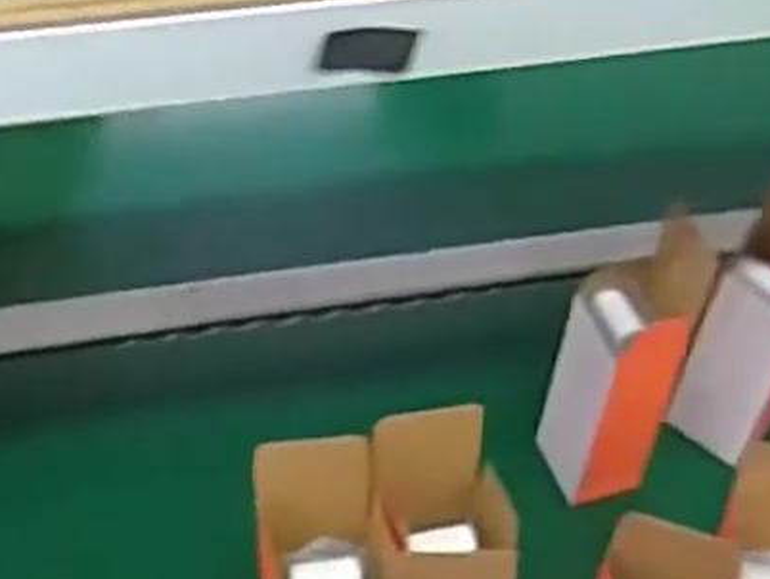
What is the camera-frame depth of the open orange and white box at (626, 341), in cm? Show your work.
Edges: (672, 212), (568, 504)
True span parallel to the image plane ≈ 21.5 cm
Span in the image = √((672 - 568)² + (504 - 212)²) = 310 px
Focal length ≈ 1240 px
Depth = focal length · true span / span in the image = 1240 · 21.5 / 310 = 86.0 cm
